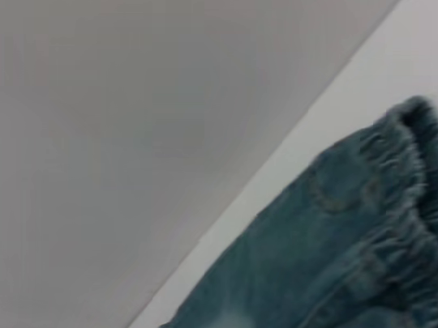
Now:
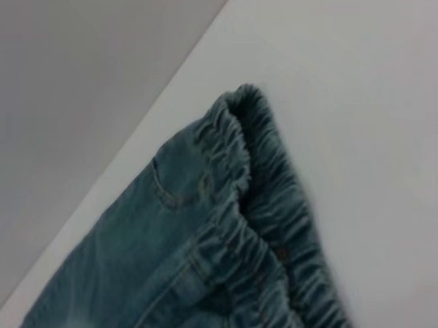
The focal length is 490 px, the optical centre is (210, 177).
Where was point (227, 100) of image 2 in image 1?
[400, 111]
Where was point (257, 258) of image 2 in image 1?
[435, 259]
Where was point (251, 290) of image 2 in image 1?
[428, 289]
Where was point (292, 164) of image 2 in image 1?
out of view
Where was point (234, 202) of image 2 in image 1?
[412, 208]
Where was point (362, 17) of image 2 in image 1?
out of view
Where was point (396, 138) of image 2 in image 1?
out of view
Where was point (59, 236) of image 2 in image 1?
[208, 238]
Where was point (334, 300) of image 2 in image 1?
out of view
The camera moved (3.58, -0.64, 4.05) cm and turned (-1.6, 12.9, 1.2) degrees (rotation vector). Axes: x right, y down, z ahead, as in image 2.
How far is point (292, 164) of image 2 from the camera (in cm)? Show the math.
In image 1: out of view, so can't triangulate
Depth by eye ≈ 28.2 cm
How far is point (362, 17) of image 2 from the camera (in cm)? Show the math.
In image 1: out of view, so can't triangulate
Depth by eye ≈ 27.3 cm
